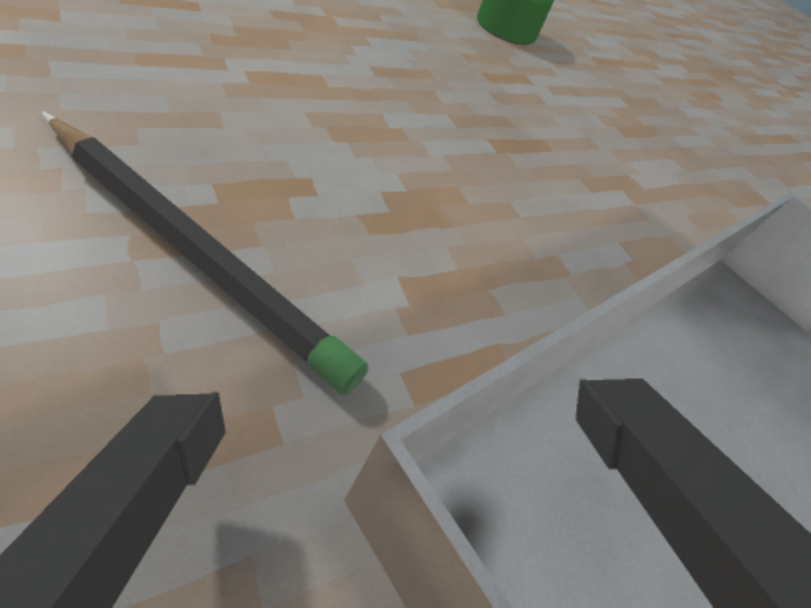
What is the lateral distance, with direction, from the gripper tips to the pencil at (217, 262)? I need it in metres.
left: 0.048 m
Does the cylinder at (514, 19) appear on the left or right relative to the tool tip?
right
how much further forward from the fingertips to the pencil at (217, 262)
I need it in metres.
about 0.043 m
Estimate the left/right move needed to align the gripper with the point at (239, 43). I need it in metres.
left: 0.072 m
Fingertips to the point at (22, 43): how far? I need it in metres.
about 0.204 m
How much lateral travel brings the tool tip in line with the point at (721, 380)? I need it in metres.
right: 0.110 m
